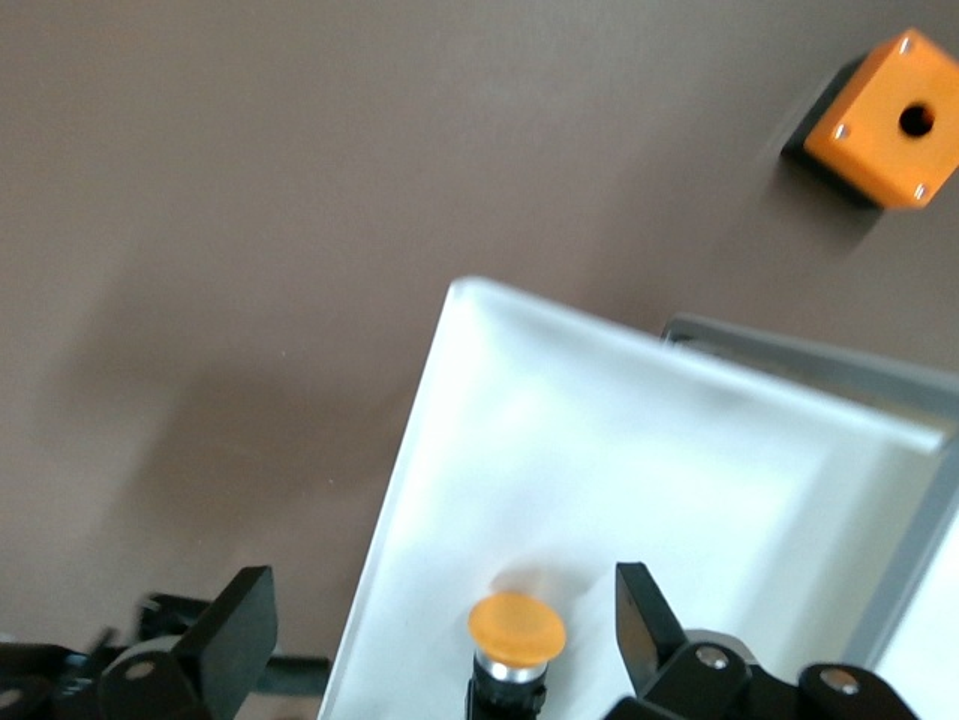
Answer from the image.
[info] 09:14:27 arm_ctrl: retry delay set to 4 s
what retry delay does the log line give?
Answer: the retry delay is 4 s.
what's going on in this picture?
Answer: a black gripper is over a brown surface and a white tray, with a round yellow-orange button between its fingers and an orange box off to the side.
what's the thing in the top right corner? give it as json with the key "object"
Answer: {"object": "orange and black box with a round hole"}
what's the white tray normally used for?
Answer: holding or carrying things
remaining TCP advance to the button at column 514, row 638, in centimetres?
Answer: 4.7
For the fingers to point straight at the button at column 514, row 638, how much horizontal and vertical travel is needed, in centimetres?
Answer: 2.3 right, 4.9 down
